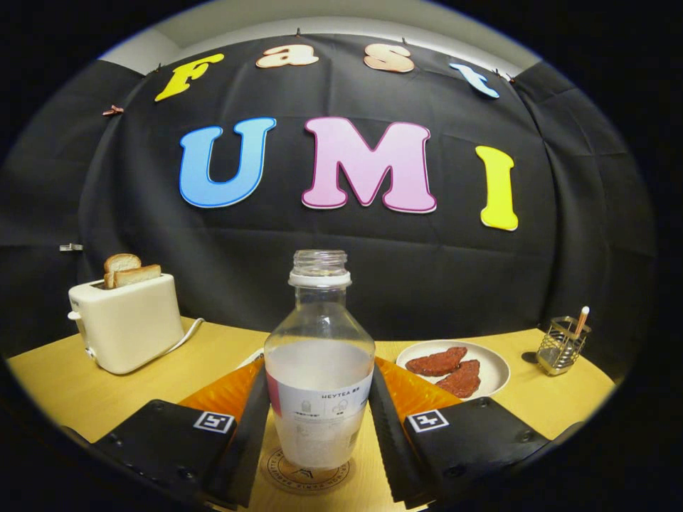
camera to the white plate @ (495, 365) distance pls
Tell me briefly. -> Estimated at 29.6 centimetres.
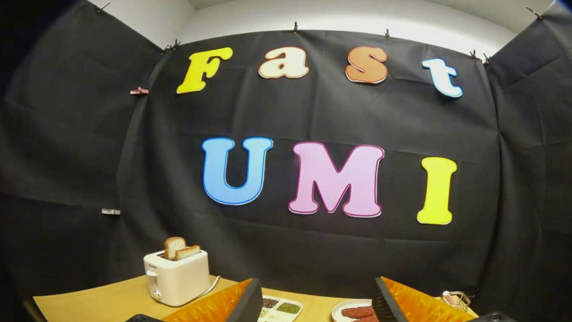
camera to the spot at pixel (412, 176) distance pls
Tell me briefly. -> Estimated at 76.4 centimetres.
